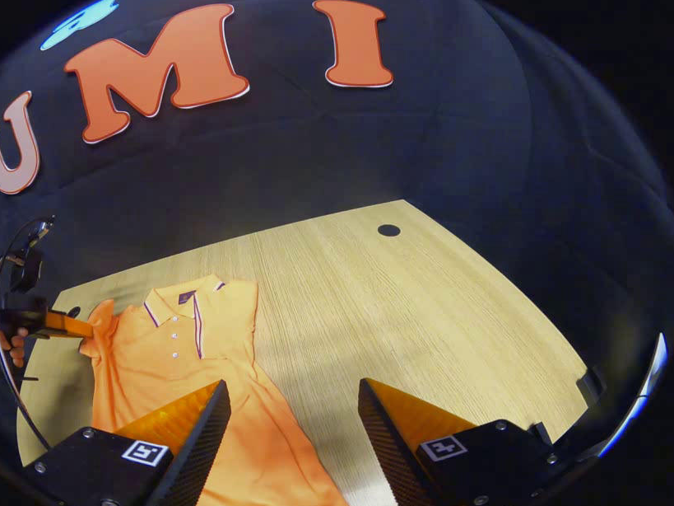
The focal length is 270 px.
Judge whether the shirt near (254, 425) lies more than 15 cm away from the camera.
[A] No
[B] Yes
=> B
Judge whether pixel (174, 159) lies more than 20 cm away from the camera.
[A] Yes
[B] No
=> A
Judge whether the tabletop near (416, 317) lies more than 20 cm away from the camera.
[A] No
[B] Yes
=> B
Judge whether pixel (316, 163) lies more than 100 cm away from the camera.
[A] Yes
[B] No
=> B
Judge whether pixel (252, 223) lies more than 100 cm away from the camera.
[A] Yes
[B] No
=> B
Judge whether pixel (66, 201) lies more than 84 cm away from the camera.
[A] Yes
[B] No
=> B
